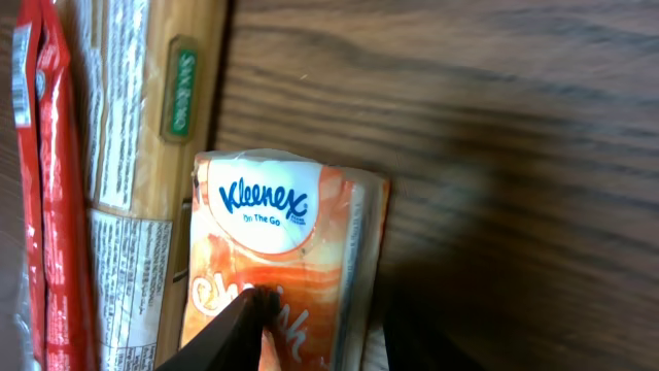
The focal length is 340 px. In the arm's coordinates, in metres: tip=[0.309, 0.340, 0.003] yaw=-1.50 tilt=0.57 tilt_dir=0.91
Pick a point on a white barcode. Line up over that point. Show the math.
White barcode: pixel (22, 34)
Spot straight below the gripper: (325, 306)
Gap right in the image ≈ -0.098 m
Gap up in the image ≈ 0.081 m
Image right, in the arm's axes = (cos(yaw), sin(yaw)) = (cos(-1.50), sin(-1.50)) = (0.071, -0.997)
Image up, in the arm's axes = (-sin(yaw), cos(yaw)) = (0.997, 0.071)
Move = gap right × image right + gap up × image up = -0.098 × (0.071, -0.997) + 0.081 × (0.997, 0.071) = (0.074, 0.103) m
Goal = tip + move = (0.309, 0.340) + (0.074, 0.103) = (0.383, 0.443) m
Length of the move = √(0.074² + 0.103²) = 0.127 m
Lined up already (within 0.02 m)? 0.127 ≥ 0.02, so no
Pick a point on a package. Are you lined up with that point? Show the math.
Package: pixel (289, 211)
Spot straight below the gripper: (325, 306)
Gap right in the image ≈ -0.003 m
Gap up in the image ≈ 0.028 m
Image right, in the arm's axes = (cos(yaw), sin(yaw)) = (cos(-1.50), sin(-1.50)) = (0.071, -0.997)
Image up, in the arm's axes = (-sin(yaw), cos(yaw)) = (0.997, 0.071)
Move = gap right × image right + gap up × image up = -0.003 × (0.071, -0.997) + 0.028 × (0.997, 0.071) = (0.028, 0.005) m
Goal = tip + move = (0.309, 0.340) + (0.028, 0.005) = (0.337, 0.345) m
Length of the move = √(0.028² + 0.005²) = 0.028 m
Lined up (within 0.02 m)? 0.028 ≥ 0.02, so no
